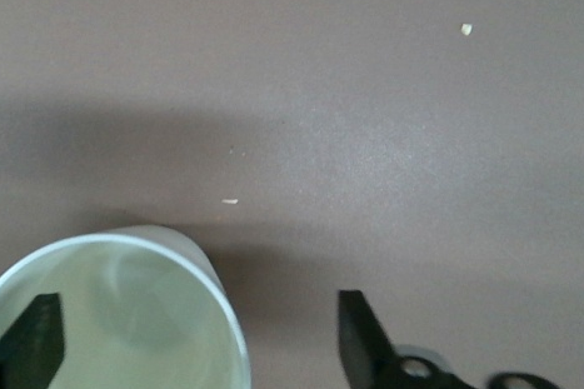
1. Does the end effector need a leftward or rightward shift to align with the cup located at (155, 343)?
left
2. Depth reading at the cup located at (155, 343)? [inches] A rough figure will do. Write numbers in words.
eight inches
